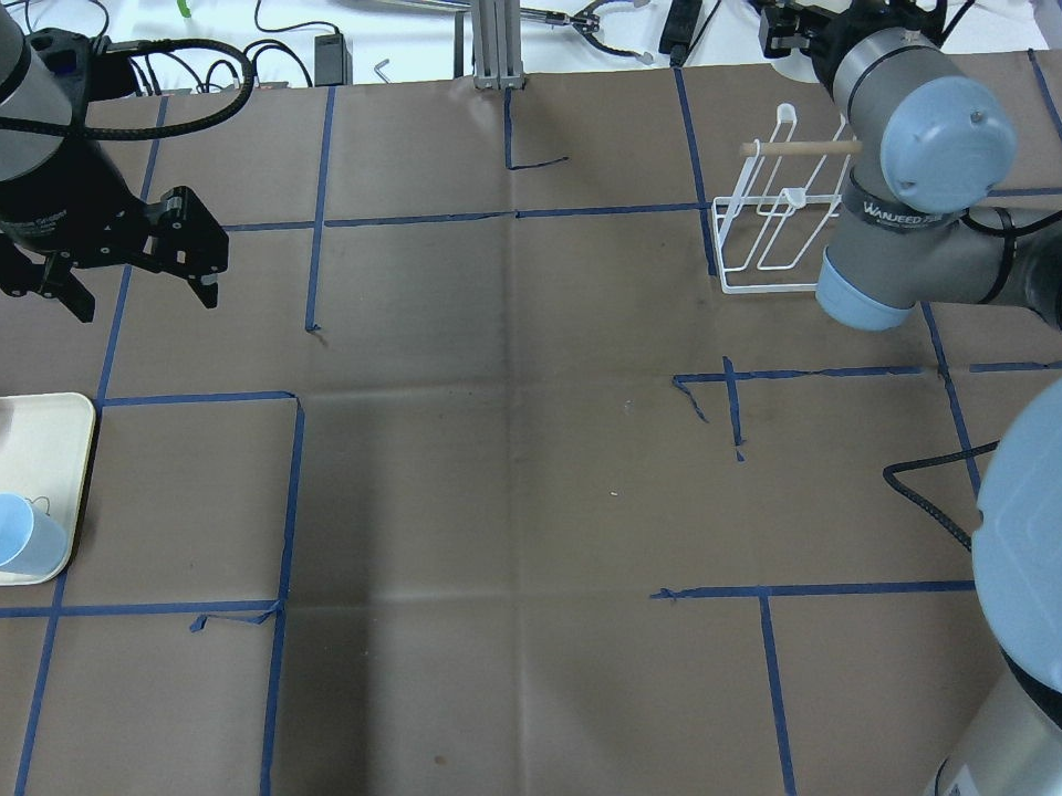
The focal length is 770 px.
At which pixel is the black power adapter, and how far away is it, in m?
(332, 59), 1.210 m
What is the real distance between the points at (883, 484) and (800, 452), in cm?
8.8
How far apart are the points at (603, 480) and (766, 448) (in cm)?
18.0
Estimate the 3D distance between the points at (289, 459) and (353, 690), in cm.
25.9
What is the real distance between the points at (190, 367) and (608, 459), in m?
0.500
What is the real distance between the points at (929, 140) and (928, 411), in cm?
44.5
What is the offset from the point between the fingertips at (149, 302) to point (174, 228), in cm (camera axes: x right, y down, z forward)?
5.5, -3.5, -8.8
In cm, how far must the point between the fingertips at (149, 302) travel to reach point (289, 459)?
32.5
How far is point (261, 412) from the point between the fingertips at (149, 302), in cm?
33.2
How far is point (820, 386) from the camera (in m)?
0.864
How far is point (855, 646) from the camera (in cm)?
74.9
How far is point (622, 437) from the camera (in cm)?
85.3
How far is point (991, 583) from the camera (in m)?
0.288
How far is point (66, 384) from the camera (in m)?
0.913
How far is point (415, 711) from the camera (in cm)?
74.4
